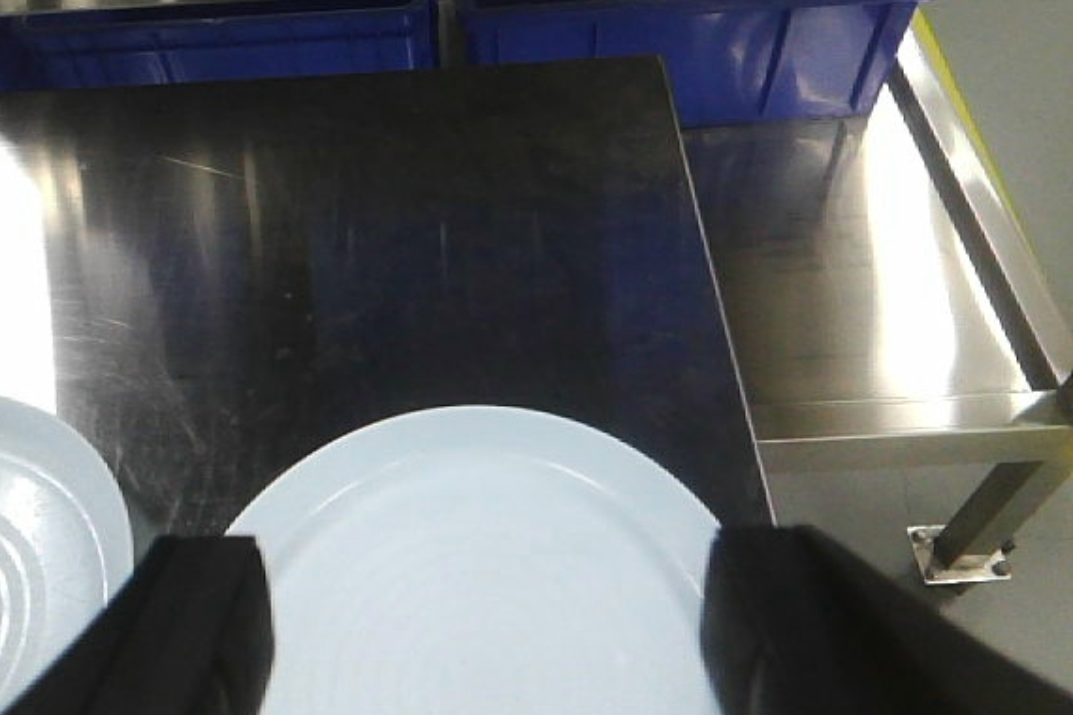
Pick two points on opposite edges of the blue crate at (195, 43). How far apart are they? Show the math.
True size ≈ 40.7 cm
Opposite edges: (28, 53), (434, 30)
Size in the image = √((434 - 28)² + (53 - 30)²) = 407 px
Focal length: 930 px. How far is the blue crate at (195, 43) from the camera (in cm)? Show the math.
Distance from the camera = focal length · true size / size in the image = 930 · 40.7 / 407 = 93.0 cm
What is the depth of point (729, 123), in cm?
109.0
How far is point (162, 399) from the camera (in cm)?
36.5
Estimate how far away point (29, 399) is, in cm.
36.9
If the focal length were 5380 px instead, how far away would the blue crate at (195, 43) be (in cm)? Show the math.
Distance from the camera = focal length · true size / size in the image = 5380 · 40.7 / 407 = 538.0 cm
